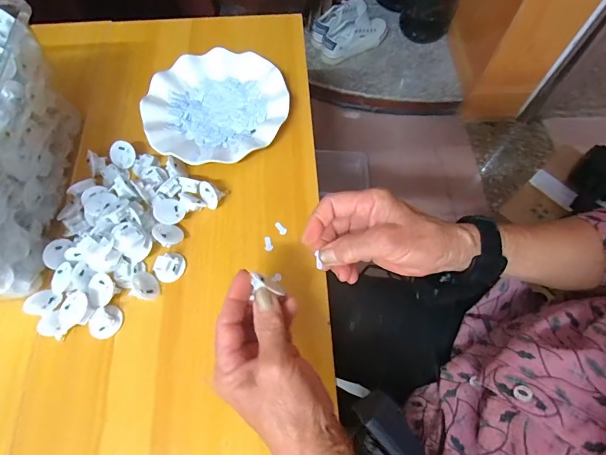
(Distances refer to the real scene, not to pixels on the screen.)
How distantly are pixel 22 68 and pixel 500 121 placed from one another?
1.171 meters

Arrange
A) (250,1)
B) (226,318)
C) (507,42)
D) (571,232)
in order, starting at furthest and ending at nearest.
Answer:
(250,1)
(507,42)
(571,232)
(226,318)

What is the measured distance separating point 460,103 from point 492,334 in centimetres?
90.4

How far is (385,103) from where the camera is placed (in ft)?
3.704

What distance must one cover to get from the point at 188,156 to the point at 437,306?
1.103ft

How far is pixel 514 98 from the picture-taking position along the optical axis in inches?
41.76

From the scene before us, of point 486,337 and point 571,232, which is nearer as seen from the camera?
point 571,232

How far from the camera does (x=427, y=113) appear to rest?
44.57 inches

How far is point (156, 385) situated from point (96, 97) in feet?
1.365

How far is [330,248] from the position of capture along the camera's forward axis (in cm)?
31.3

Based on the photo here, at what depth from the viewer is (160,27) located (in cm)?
56.6

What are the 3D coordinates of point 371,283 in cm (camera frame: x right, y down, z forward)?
(7.8, 6.3, 40.7)

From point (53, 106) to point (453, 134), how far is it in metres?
1.032

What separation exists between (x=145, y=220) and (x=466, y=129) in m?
1.033

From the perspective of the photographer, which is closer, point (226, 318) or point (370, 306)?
point (226, 318)

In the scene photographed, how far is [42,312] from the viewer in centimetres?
35.8

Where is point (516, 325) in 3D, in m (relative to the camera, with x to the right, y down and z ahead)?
(0.214, 0.098, 0.362)

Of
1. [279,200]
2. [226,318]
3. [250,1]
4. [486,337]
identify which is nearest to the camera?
[226,318]

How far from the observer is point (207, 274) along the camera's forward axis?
400 mm

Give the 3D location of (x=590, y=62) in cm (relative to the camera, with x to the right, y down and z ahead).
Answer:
(86.8, -49.8, 108.9)

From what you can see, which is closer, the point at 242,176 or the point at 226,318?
the point at 226,318

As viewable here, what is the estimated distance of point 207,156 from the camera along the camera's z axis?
44.0cm

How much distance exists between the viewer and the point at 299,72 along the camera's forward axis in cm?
51.3
